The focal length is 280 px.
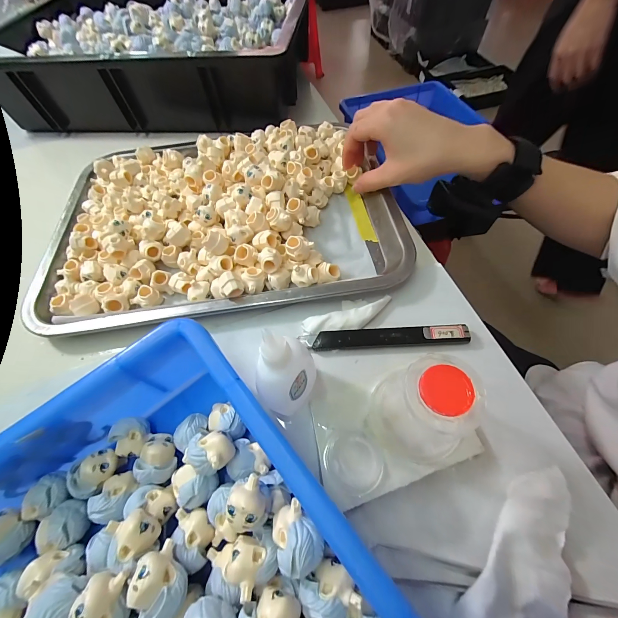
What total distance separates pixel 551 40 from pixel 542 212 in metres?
0.737

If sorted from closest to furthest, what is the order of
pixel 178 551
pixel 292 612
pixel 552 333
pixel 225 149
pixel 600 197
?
pixel 292 612 → pixel 178 551 → pixel 600 197 → pixel 225 149 → pixel 552 333

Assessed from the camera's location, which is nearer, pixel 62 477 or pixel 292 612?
pixel 292 612

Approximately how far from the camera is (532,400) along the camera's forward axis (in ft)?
0.674

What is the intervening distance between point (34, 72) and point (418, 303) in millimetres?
544

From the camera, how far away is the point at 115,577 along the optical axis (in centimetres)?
13.7

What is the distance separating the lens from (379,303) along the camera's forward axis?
241 mm

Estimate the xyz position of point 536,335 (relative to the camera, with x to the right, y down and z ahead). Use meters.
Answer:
(0.697, 0.081, 0.869)

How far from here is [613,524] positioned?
16.4 centimetres

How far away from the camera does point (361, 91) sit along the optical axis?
2101 mm

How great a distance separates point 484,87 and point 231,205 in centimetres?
230.4

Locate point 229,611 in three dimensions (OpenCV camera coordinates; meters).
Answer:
(-0.037, 0.139, 0.130)

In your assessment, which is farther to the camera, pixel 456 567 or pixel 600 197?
pixel 600 197

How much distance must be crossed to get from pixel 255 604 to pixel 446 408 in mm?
130

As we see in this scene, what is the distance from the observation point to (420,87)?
64.5cm

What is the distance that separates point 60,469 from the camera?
18.6 cm

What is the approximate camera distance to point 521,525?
15.5cm

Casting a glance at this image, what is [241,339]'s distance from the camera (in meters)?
0.241

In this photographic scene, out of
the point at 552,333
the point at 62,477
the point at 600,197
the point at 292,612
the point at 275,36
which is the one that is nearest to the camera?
the point at 292,612

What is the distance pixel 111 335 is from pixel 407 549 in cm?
27.5

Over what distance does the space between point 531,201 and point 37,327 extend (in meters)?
0.450

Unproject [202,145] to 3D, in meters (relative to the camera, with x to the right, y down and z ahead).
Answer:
(-0.131, -0.200, 0.347)

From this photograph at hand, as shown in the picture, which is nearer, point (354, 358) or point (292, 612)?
point (292, 612)
